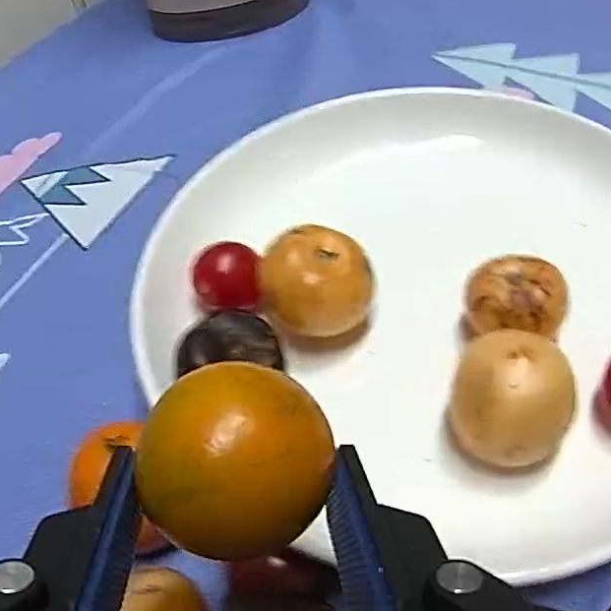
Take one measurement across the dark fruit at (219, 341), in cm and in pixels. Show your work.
Physical size ~ 3.6 cm
Endpoints: (179, 343), (277, 339)
Apparent size = sqrt((277 - 179)**2 + (343 - 339)**2) = 98 px
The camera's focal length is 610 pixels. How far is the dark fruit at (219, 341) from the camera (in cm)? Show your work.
Depth = focal length * physical size / apparent size = 610 * 3.6 / 98 = 22.4 cm
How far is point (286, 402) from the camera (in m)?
0.108
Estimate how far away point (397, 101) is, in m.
0.303
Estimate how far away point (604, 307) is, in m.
0.222
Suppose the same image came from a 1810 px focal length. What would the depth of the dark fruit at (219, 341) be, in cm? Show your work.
Depth = focal length * physical size / apparent size = 1810 * 3.6 / 98 = 66.5 cm
